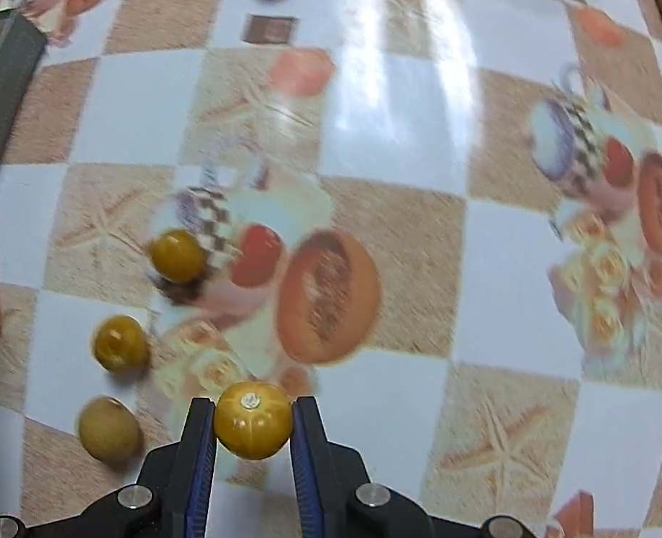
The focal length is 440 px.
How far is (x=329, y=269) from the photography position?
178 mm

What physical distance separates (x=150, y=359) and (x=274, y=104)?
0.126 metres

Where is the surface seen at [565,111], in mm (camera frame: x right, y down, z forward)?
(116, -76, 184)

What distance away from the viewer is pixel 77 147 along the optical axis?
19.5 centimetres

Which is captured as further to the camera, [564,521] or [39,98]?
[39,98]

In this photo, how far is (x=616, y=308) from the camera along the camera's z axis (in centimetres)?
16.9

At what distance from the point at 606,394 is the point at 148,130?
0.243m

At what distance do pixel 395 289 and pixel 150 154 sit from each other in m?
0.127

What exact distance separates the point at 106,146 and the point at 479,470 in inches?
8.90

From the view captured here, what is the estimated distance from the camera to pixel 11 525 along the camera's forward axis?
50 millimetres

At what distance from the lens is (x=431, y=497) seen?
16.2 cm

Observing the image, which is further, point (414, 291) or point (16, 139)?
point (16, 139)

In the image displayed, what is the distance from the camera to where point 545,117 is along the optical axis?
18.3cm

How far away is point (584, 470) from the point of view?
0.158 metres

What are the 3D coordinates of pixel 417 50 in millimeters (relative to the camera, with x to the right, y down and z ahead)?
(45, -104, 191)

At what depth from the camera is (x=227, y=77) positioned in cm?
19.5

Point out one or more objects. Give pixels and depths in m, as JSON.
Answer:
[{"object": "longan", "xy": [109, 429], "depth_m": 0.151}, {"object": "yellow cherry tomato", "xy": [252, 418], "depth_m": 0.107}]
